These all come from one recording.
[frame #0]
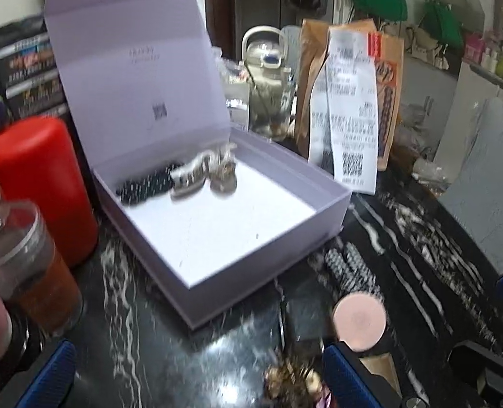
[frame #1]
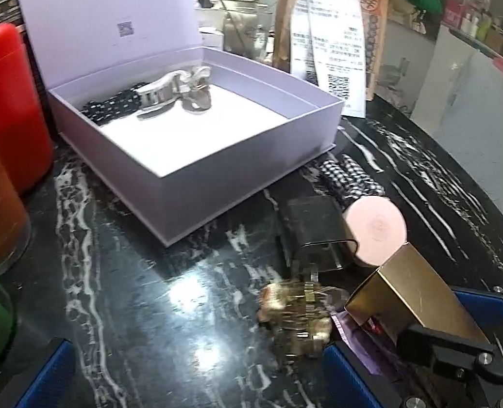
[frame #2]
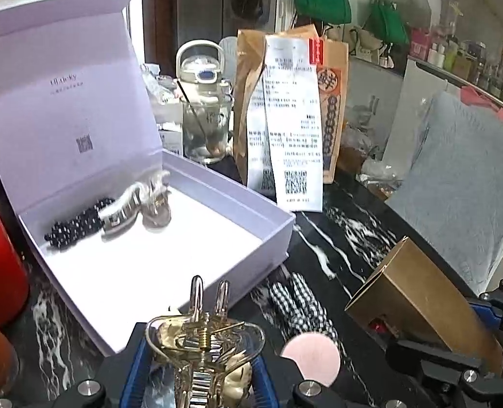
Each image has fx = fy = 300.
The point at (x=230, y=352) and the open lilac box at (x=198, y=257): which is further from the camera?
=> the open lilac box at (x=198, y=257)
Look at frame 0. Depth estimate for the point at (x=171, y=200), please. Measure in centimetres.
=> 37.9 cm
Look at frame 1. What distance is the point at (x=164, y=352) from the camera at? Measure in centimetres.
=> 14.4 cm
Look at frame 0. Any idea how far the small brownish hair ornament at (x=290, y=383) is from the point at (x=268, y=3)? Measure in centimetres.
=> 357.4 cm
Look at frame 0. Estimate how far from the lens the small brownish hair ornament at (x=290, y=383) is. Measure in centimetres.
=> 18.1 cm
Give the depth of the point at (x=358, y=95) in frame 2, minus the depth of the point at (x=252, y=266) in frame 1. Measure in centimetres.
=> 202.2 cm
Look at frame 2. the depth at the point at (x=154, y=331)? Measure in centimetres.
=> 9.6 cm
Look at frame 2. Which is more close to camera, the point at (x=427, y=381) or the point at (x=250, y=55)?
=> the point at (x=427, y=381)
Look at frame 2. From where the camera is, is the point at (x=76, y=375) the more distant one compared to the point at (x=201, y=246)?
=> nope
